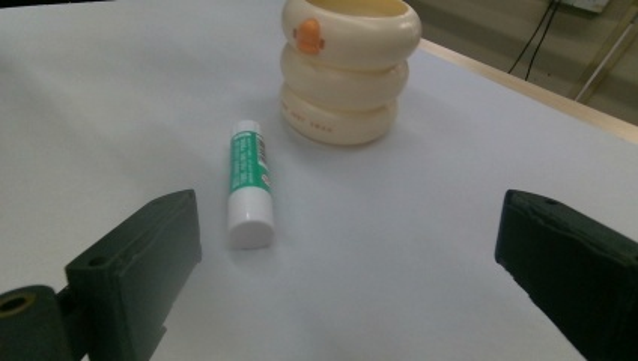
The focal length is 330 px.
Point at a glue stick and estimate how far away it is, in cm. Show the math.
Location: (252, 226)
Endpoints: (230, 184), (270, 184)
Span in pixels = 270 - 230 = 40 px
Actual span ≈ 2.3 cm
Distance from the camera = focal length * actual span / span in pixels = 330 * 2.3 / 40 = 19.0 cm
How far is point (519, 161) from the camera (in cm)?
27.7
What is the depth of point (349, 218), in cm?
21.4
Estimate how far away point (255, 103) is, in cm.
30.5
